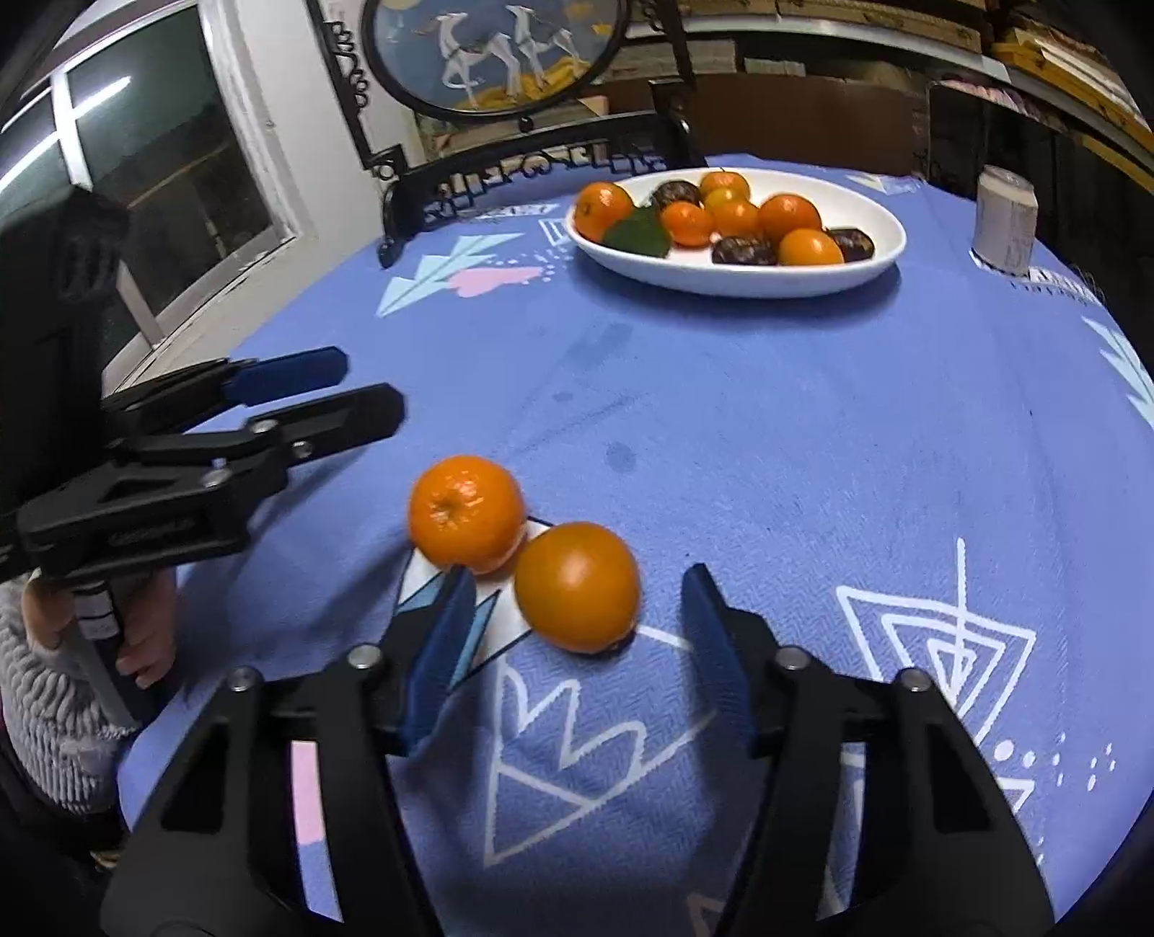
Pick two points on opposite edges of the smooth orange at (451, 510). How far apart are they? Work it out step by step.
Physical span ~ 3.8 cm
Edges: (410, 503), (524, 523)
Span in the image = sqrt((524 - 410)**2 + (523 - 503)**2) = 116 px
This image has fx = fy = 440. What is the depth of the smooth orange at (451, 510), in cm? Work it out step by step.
Depth = focal length * physical span / span in the image = 440 * 3.8 / 116 = 14.4 cm
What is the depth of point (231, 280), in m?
0.958
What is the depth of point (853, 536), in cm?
13.0
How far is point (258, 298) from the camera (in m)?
0.993
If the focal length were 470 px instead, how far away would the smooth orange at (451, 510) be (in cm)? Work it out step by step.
Depth = focal length * physical span / span in the image = 470 * 3.8 / 116 = 15.4 cm
